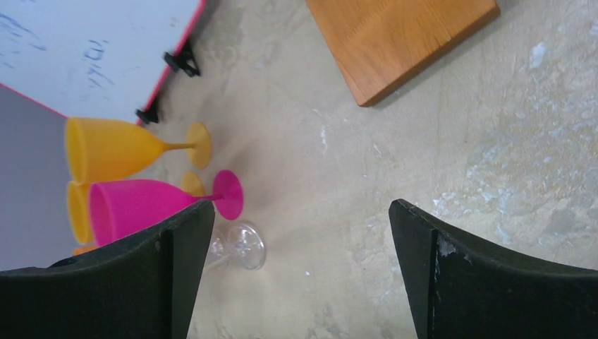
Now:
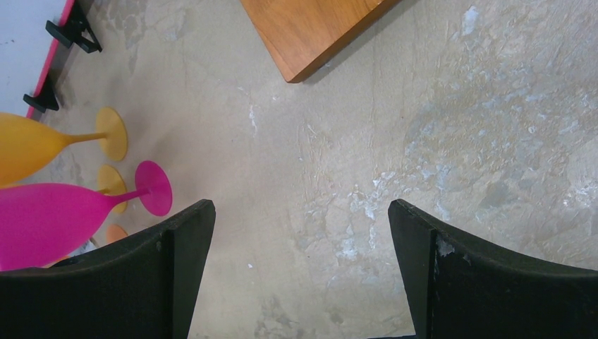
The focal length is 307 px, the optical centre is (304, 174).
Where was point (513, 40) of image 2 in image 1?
[583, 73]
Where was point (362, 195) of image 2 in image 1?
hidden
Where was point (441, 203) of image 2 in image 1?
[501, 227]
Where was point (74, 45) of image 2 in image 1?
[180, 71]
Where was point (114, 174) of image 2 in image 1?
[196, 180]
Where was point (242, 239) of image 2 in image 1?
[302, 247]
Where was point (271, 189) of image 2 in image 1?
[335, 202]
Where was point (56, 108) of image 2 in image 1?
[157, 121]
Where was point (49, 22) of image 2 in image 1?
[166, 53]
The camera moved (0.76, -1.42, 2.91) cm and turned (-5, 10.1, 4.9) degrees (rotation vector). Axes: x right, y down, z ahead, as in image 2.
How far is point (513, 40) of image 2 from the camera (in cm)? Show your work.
Same point in image 1: (583, 73)
Lens distortion: small
Without the rotation = (583, 73) rotated by (5, -10.1, -4.9) degrees = (495, 38)
Parallax in x = 495 - 513 = -18 px
Pixels from centre = 495 - 304 = 191 px
Depth = (focal length * move right - pixels from centre * move ahead) / parallax = (307 * 0.76 - 191 * 2.91) / (-18) = (233.32 - 555.81) / (-18) = -322.49 / (-18) = 17.9 cm
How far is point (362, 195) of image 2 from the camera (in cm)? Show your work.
Same point in image 1: hidden, so can't triangulate
Depth by eye ~ 25.2 cm
